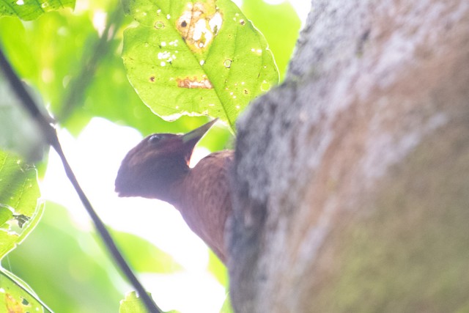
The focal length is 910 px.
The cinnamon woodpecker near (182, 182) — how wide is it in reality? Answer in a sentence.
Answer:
The width across the cinnamon woodpecker near (182, 182) works out to 63 mm.
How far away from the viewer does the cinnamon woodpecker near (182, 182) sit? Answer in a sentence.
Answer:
The z-distance from the camera to the cinnamon woodpecker near (182, 182) is 492 mm.
